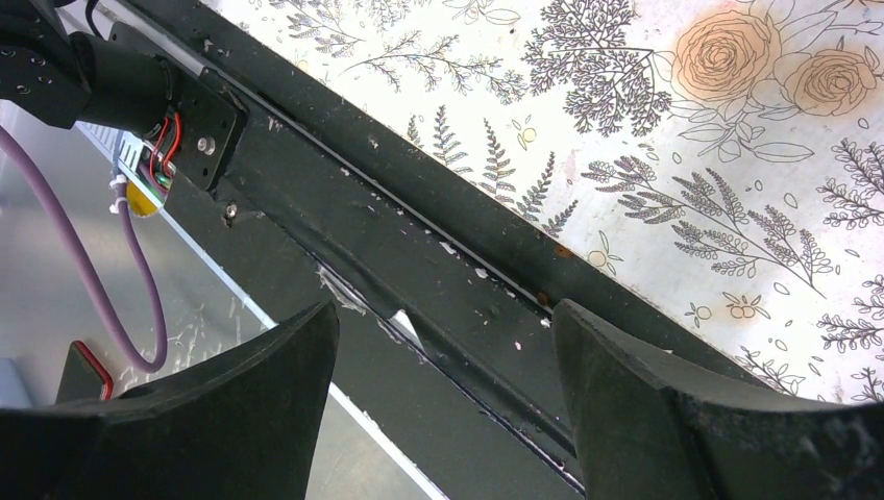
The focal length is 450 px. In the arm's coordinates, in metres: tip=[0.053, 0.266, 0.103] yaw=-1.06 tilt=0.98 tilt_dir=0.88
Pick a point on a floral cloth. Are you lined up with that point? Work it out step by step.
Floral cloth: at (661, 124)
Where the gripper would land if lowered straight down: (537, 291)
Gap right in the picture ≈ 0.061 m
Gap up in the picture ≈ 0.080 m
Picture right, in the arm's axes = (cos(yaw), sin(yaw)) = (cos(-1.06), sin(-1.06)) = (0.489, -0.872)
Picture up, in the arm's axes = (-sin(yaw), cos(yaw)) = (0.872, 0.489)
Move = gap right * picture right + gap up * picture up = 0.061 * (0.489, -0.872) + 0.080 * (0.872, 0.489) = (0.100, -0.014) m
New position = tip + move = (0.053, 0.266) + (0.100, -0.014) = (0.153, 0.252) m
Length of the move = sqrt(0.100^2 + (-0.014)^2) = 0.101 m
Lined up (within 0.02 m)? 0.101 >= 0.02, so no
